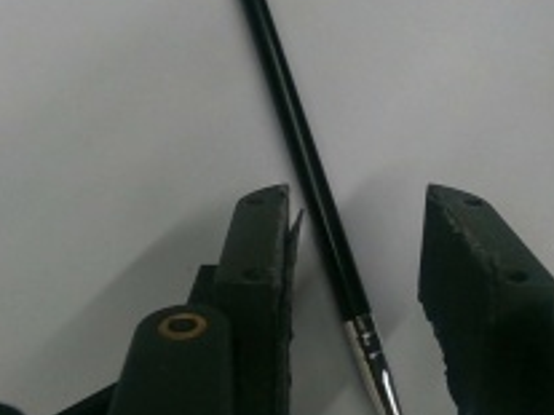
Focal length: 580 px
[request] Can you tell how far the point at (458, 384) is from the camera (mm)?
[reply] It's roughly 82mm from the lens.
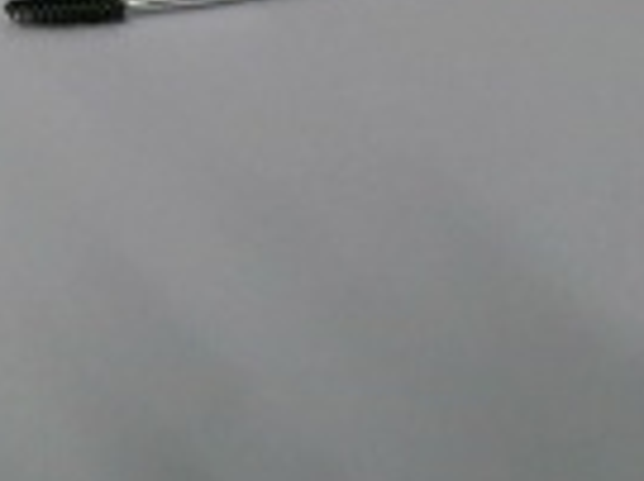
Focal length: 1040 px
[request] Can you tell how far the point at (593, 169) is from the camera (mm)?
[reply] It's roughly 201mm from the lens.
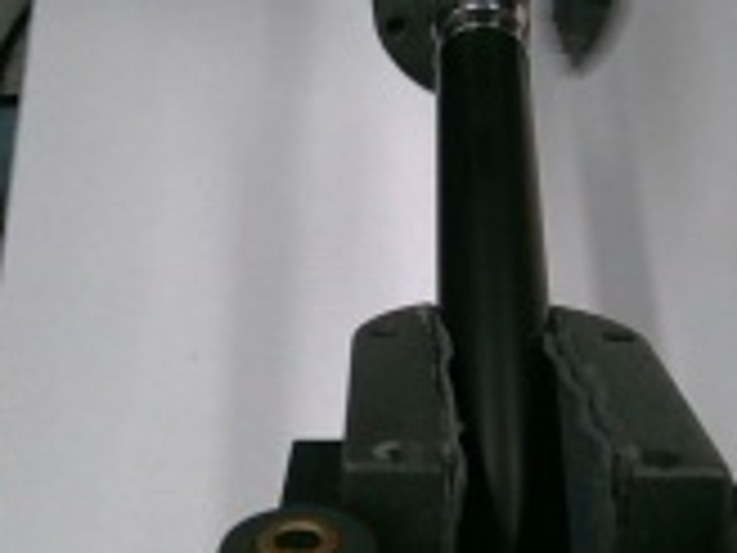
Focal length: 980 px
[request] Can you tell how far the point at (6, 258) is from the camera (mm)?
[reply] It's roughly 222mm from the lens.
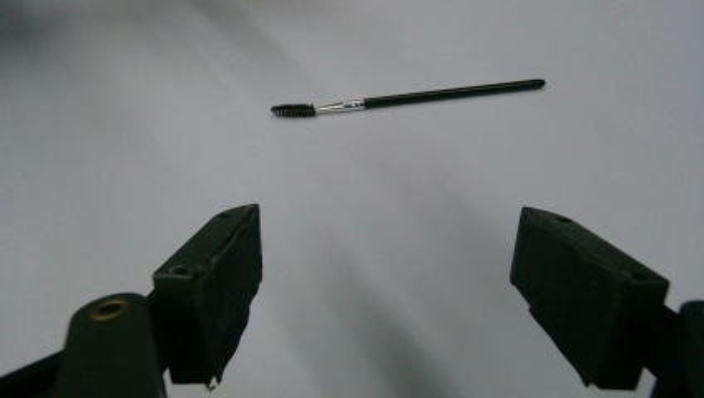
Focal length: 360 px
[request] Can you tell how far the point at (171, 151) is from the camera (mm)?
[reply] It's roughly 208mm from the lens.
